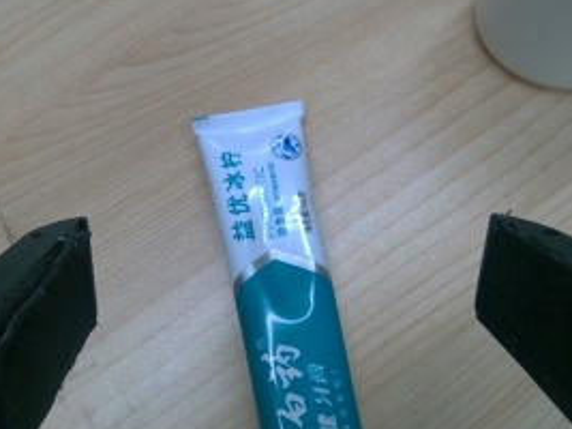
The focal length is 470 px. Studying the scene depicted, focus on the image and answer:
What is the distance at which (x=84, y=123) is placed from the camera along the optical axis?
20.5 cm

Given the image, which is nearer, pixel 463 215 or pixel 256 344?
pixel 256 344

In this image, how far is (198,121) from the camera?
7.51 inches

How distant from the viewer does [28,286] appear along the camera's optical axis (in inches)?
2.68

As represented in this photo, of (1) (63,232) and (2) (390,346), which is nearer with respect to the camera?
(1) (63,232)

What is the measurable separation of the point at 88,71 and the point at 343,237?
142 mm

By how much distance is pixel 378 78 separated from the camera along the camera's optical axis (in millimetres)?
205

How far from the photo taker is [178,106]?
0.20 metres

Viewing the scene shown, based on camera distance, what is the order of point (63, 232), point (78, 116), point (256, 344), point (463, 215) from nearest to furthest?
point (63, 232) → point (256, 344) → point (463, 215) → point (78, 116)

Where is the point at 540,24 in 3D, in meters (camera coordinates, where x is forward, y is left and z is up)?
(0.174, -0.090, 0.067)

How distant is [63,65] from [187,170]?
0.09 metres

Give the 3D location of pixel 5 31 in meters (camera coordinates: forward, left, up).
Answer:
(0.223, 0.143, 0.094)

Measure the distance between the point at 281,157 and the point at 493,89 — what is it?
9.5 cm

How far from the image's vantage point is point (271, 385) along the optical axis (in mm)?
147

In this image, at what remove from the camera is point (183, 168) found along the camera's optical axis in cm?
19.7

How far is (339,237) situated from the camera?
185 millimetres

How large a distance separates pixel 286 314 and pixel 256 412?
0.04 m

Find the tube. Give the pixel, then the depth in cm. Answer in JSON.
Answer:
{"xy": [277, 277], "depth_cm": 16.2}
